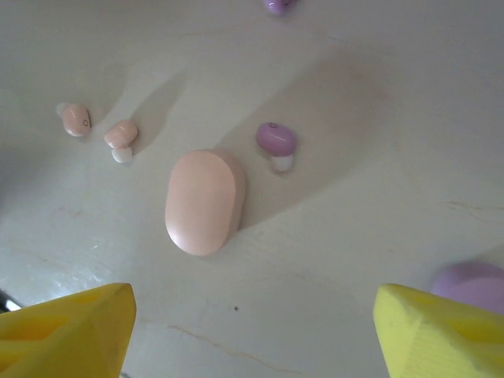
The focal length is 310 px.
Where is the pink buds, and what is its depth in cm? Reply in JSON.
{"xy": [120, 135], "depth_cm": 19.0}
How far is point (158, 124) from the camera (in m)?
0.194
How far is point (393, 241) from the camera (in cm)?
16.1
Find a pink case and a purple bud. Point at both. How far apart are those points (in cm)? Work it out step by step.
Pink case: at (205, 201), depth ~ 16.5 cm
Purple bud: at (277, 140), depth ~ 15.8 cm
Gap across the image ~ 4.9 cm
Depth gap = 16.5 - 15.8 = 0.7 cm
Distance = sqrt(gap across the image**2 + depth gap**2) = sqrt(4.9**2 + 0.7**2) = 4.9 cm
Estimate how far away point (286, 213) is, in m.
0.177
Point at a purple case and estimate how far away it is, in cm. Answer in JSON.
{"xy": [472, 283], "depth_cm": 13.9}
